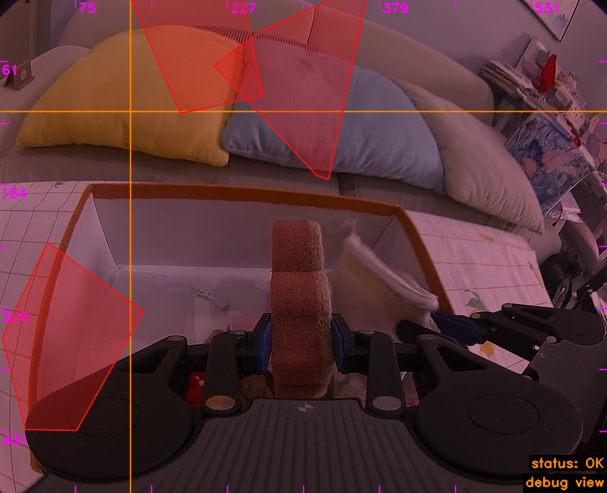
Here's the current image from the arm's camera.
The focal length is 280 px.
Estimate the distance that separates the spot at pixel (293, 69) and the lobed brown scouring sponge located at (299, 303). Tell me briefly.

roughly 18.8 inches

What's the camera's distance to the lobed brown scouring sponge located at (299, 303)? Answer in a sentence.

I'd say 5.4 inches.

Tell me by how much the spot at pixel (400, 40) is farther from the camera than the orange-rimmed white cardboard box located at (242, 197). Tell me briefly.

24.1 inches behind.

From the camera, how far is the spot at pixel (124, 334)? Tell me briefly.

About 8.4 inches from the camera.

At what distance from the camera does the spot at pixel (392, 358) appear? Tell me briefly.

3.2 inches.

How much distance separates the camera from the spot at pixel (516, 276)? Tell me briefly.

About 18.5 inches.

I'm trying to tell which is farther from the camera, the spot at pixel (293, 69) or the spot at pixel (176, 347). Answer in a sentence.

The spot at pixel (293, 69) is further.

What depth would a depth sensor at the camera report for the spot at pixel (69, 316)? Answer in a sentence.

It's roughly 5.7 inches from the lens.

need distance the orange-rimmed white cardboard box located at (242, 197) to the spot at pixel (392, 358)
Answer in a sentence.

I get 7.2 inches.

